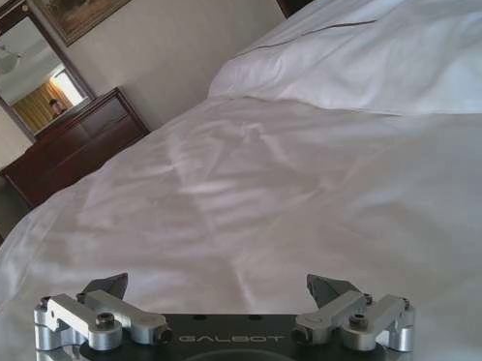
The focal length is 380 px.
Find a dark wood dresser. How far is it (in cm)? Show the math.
Location: (75, 148)
Edges: (16, 189), (132, 108)
Span in pixels = sqrt((132 - 16)**2 + (189 - 108)**2) = 141 px
Actual span ~ 114.6 cm
Distance = focal length * actual span / span in pixels = 380 * 114.6 / 141 = 308.9 cm
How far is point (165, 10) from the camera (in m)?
3.236
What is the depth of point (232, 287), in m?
0.357
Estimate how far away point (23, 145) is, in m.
3.385
